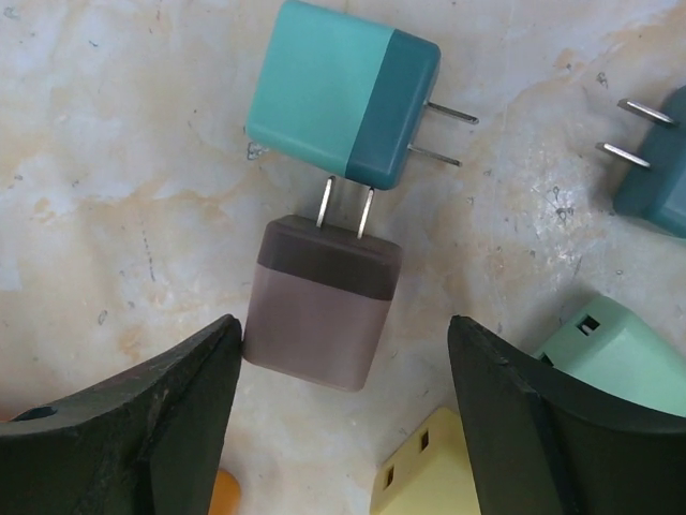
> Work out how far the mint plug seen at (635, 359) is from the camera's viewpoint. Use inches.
about 4.9 in
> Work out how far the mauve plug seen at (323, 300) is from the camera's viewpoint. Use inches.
about 5.2 in
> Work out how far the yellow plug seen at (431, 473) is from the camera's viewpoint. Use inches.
about 5.4 in
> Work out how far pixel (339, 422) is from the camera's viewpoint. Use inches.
about 6.6 in
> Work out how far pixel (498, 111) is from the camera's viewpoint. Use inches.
about 5.6 in
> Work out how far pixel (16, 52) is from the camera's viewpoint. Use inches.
about 6.4 in
